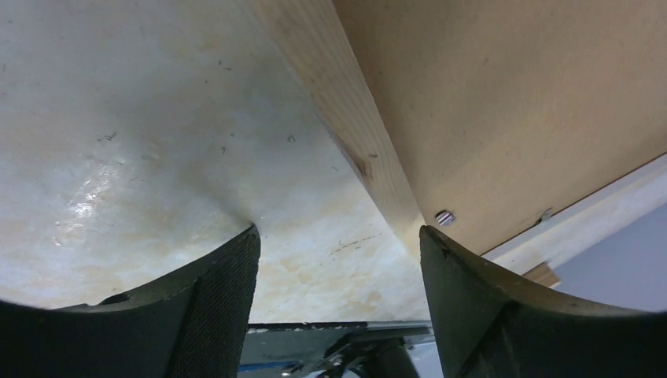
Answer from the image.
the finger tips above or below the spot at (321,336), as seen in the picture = Above.
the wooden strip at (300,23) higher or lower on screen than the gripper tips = Higher.
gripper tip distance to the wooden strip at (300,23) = 9 cm.
